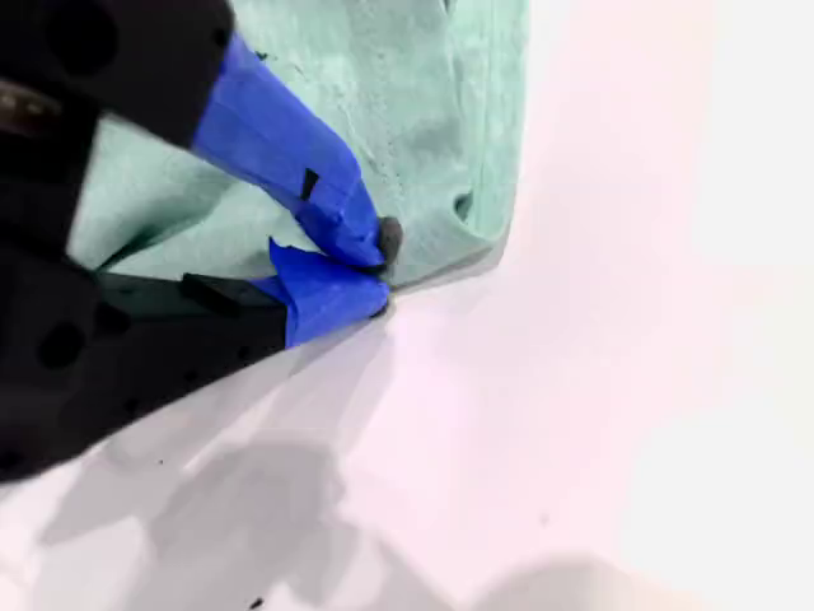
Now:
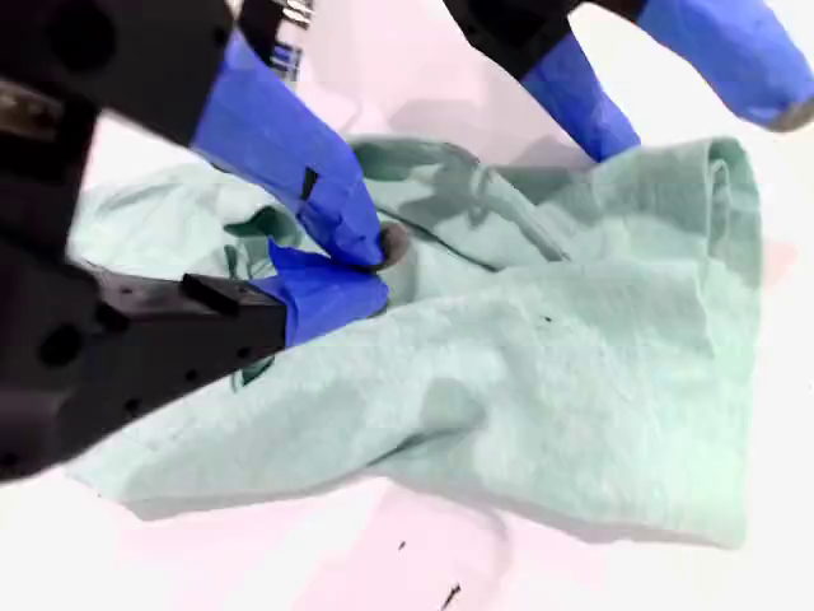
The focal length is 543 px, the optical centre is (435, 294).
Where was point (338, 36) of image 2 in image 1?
out of view
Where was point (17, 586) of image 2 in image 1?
out of view
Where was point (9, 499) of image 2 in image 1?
out of view
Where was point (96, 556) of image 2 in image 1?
out of view
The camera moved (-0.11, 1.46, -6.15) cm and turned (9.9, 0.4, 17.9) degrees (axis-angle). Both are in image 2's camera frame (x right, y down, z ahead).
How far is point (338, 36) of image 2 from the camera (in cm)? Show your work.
Same point in image 1: out of view, so can't triangulate
Estimated depth ≈ 29.9 cm
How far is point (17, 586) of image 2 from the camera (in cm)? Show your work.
Same point in image 1: out of view, so can't triangulate
Estimated depth ≈ 23.5 cm
